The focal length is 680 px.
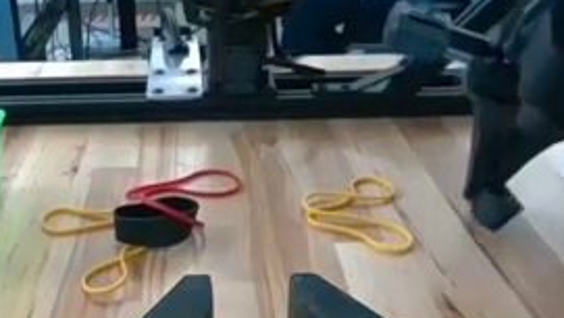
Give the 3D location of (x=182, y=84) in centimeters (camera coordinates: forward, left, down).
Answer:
(61.8, 9.3, -6.9)

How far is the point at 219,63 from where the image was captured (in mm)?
593

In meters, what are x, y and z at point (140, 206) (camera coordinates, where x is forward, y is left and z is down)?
(0.414, 0.089, 0.030)

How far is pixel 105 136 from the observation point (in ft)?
1.851

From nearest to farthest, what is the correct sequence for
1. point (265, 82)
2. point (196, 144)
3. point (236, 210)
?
point (236, 210)
point (196, 144)
point (265, 82)

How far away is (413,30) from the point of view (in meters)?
0.390

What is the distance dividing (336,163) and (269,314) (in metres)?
0.195

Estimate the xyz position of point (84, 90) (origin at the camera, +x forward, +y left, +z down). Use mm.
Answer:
(629, 189, -66)

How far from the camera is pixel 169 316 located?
0.085 meters

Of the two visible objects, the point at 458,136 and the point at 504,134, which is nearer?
the point at 504,134

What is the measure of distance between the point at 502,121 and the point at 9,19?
4.679 feet

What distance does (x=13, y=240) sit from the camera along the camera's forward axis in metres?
0.413

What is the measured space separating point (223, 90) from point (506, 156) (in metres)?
0.268

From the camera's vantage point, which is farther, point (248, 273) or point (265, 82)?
point (265, 82)

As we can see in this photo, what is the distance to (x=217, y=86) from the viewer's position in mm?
604

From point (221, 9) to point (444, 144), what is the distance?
0.214 meters

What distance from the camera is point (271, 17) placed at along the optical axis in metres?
0.584

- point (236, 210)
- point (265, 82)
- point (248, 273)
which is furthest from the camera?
point (265, 82)

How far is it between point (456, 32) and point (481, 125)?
0.193 ft

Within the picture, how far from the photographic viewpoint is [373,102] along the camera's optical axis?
2.019ft

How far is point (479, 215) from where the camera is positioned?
1.470 ft

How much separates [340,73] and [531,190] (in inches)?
8.63

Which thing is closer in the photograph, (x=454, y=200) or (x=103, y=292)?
(x=103, y=292)
